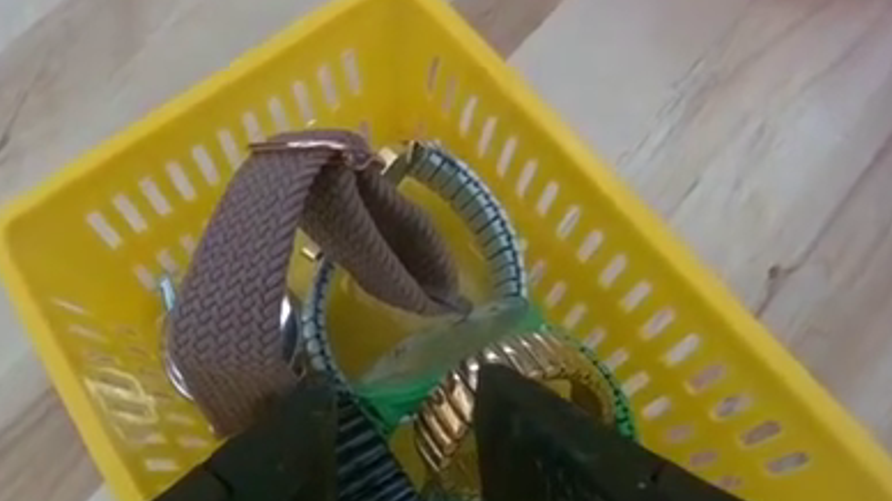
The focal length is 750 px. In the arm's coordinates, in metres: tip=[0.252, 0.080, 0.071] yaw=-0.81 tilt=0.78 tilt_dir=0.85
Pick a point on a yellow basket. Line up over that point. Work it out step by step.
Yellow basket: pixel (382, 63)
Where the gripper would land: (416, 433)
Error right in the image ≈ -0.005 m
Error up in the image ≈ 0.093 m
Image right, in the arm's axes = (cos(yaw), sin(yaw)) = (cos(-0.81), sin(-0.81)) = (0.689, -0.724)
Image up, in the arm's axes = (-sin(yaw), cos(yaw)) = (0.724, 0.689)
Move = error right × image right + error up × image up = -0.005 × (0.689, -0.724) + 0.093 × (0.724, 0.689) = (0.064, 0.068) m
Goal = tip + move = (0.252, 0.080) + (0.064, 0.068) = (0.316, 0.148) m
Distance to move = √(0.064² + 0.068²) = 0.093 m
Already lined up (within 0.02 m)? 0.093 ≥ 0.02, so no
